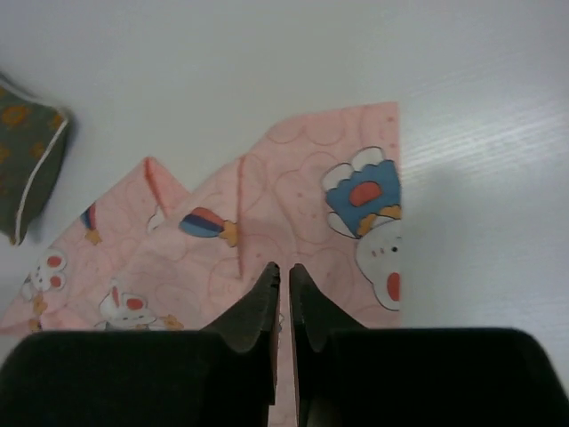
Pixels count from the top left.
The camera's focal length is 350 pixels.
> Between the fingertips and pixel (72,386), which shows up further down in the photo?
In the photo, pixel (72,386) appears further down.
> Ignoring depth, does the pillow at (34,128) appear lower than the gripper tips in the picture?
No.
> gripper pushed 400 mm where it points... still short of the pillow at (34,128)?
No.
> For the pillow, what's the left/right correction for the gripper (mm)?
Seen from the wrist camera, the pillow is offset from the fingertips by 284 mm to the left.
